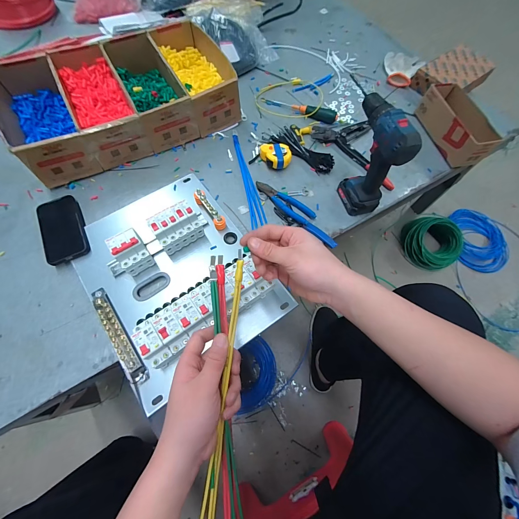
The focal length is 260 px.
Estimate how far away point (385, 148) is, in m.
0.523
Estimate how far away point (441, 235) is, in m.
0.995
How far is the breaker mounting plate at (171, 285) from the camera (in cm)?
51.0
